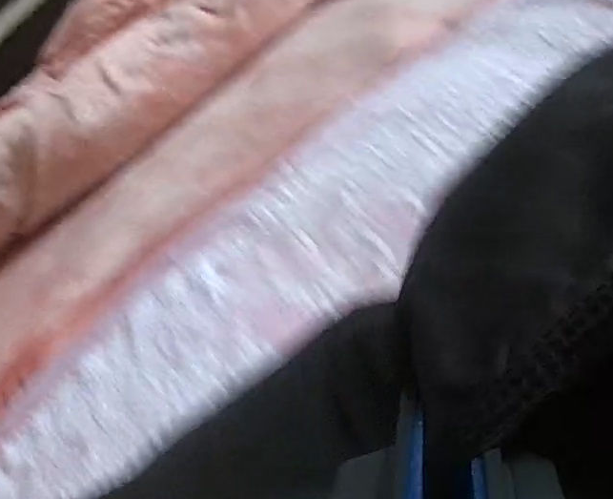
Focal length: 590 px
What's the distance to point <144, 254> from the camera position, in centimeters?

58.9 cm

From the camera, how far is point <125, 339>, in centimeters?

46.9 cm

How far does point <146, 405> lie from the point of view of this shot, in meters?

0.385 m

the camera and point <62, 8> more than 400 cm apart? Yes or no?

no

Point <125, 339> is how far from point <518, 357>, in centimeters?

42.2 cm

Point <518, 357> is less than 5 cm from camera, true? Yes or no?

no

